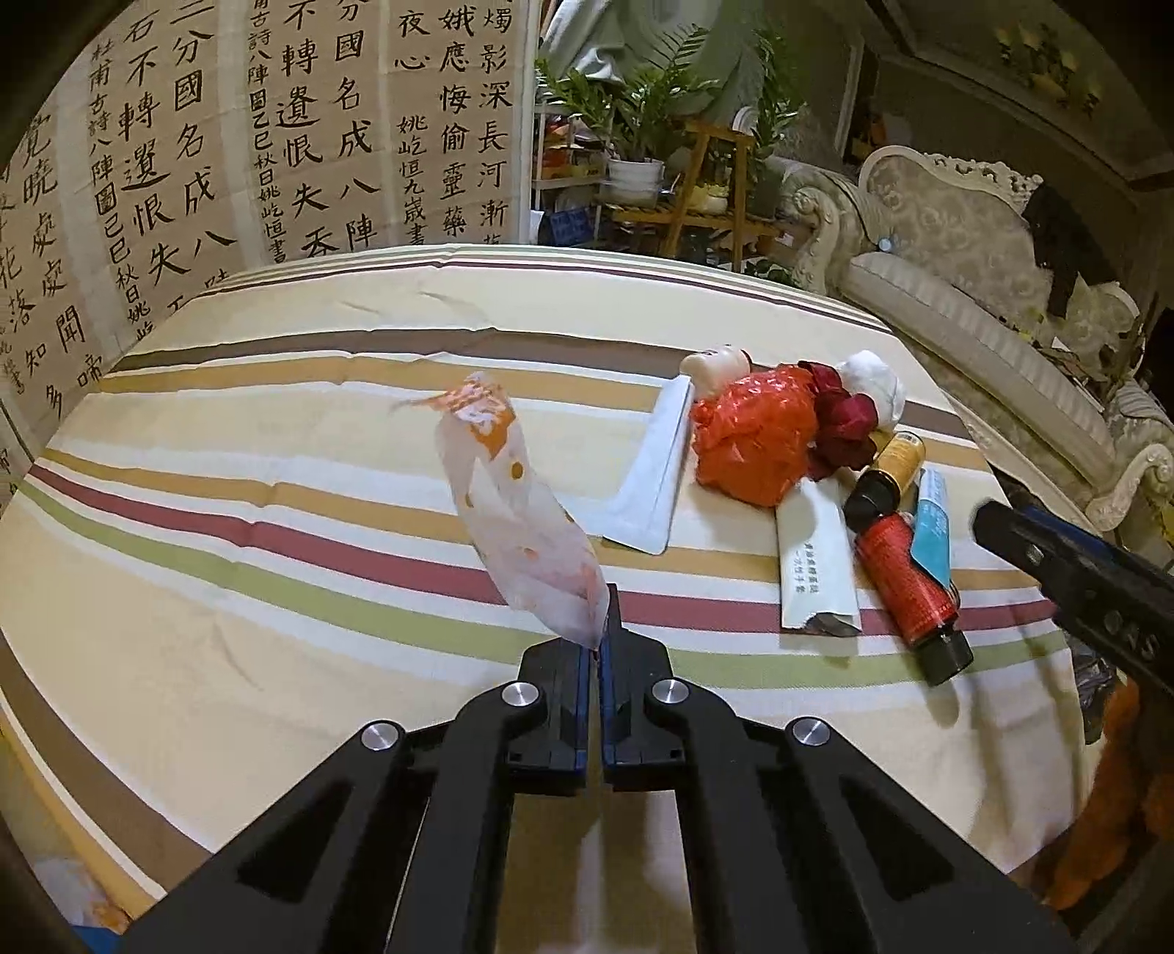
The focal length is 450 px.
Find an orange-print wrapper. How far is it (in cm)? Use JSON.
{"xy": [540, 561], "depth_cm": 10.6}
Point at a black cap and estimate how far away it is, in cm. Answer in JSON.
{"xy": [874, 498], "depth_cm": 16.3}
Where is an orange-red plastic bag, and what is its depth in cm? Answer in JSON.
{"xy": [752, 435], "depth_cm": 15.9}
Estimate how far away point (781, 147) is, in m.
2.199
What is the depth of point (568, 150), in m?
1.090
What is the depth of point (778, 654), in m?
0.135
